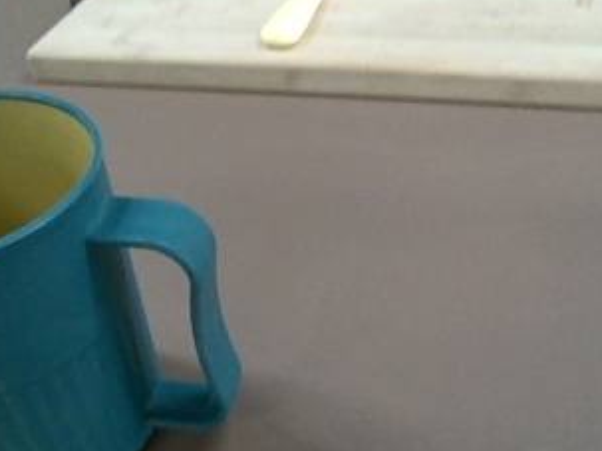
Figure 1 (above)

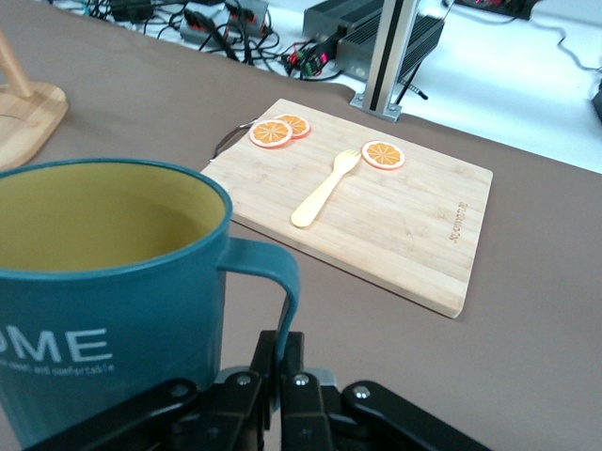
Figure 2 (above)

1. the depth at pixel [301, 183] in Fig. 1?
350 millimetres.
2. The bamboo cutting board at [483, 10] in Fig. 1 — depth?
444 millimetres.
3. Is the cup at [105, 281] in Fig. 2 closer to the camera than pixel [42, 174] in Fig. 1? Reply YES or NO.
YES.
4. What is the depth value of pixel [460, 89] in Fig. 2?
679 millimetres.
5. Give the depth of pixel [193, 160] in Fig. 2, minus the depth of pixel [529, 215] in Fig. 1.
162 millimetres.
